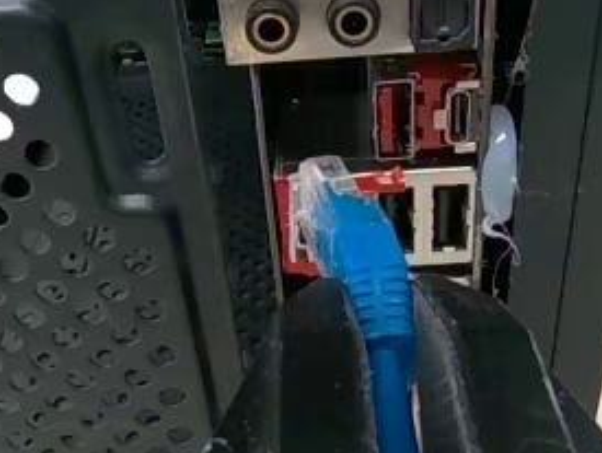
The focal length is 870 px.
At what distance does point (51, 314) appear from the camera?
147mm

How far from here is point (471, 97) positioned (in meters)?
0.130

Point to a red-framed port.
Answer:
(311, 228)

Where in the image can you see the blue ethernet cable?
(379,281)

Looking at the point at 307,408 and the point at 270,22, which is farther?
the point at 270,22

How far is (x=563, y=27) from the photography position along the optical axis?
0.121m

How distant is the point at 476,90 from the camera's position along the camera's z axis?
0.129 m

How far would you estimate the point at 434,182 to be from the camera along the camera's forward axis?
137 millimetres

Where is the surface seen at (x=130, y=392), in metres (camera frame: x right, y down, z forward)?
(-0.031, 0.031, 0.159)

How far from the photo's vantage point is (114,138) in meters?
0.129

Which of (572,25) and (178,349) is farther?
(178,349)

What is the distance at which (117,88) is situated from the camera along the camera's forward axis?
0.409 ft

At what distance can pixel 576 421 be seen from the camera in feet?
0.231

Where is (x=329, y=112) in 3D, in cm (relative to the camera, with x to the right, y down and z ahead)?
(0.4, -1.8, 13.4)

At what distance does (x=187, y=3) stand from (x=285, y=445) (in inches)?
2.87

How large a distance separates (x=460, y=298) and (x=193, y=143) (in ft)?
0.187

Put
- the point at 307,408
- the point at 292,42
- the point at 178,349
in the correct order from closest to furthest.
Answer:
the point at 307,408 → the point at 292,42 → the point at 178,349

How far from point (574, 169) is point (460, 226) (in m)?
0.020
